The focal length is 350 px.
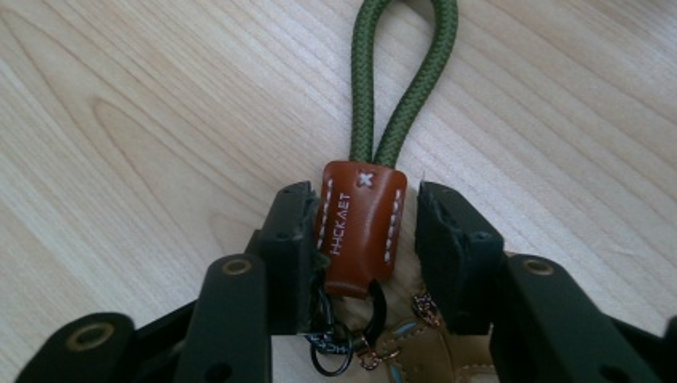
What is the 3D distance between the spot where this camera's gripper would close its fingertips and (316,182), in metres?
0.019

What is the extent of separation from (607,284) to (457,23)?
94 mm

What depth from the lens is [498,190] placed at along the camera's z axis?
10.9 cm

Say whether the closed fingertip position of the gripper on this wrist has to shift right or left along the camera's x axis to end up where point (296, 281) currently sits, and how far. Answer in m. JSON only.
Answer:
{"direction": "left", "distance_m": 0.017}

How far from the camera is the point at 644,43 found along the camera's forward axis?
11.1 centimetres

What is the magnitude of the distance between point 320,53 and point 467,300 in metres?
0.089

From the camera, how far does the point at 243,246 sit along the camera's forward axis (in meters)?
0.113

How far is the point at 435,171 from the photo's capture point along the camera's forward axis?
0.364ft

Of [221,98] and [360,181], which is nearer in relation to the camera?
[360,181]

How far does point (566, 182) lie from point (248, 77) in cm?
10.9

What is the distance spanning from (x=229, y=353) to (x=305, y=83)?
89 mm

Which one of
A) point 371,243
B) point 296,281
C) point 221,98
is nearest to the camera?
point 296,281

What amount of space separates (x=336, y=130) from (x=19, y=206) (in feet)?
0.363

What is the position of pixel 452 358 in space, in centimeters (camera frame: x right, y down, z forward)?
(3.5, 5.0, 10.3)

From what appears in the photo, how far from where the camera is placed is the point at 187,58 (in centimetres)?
11.9

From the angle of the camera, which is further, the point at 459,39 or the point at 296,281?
the point at 459,39

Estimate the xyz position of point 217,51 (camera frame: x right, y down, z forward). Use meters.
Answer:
(-0.041, -0.048, 0.118)

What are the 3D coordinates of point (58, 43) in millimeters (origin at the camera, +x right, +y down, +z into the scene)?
(-98, -52, 121)

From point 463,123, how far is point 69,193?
13.4cm

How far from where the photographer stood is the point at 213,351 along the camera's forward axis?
5.0cm

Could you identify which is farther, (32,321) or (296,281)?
(32,321)

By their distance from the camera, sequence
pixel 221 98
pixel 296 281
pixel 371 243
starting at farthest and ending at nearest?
pixel 221 98 → pixel 371 243 → pixel 296 281

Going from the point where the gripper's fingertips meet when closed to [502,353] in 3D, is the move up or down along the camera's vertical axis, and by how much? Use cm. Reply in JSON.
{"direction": "down", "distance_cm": 2.4}

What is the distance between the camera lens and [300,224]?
0.074 meters

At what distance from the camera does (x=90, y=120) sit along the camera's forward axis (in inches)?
4.67

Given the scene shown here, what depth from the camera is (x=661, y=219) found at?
0.350 ft

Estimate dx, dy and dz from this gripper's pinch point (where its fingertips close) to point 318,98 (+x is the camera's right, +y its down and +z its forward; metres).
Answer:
(-0.015, -0.040, 0.003)
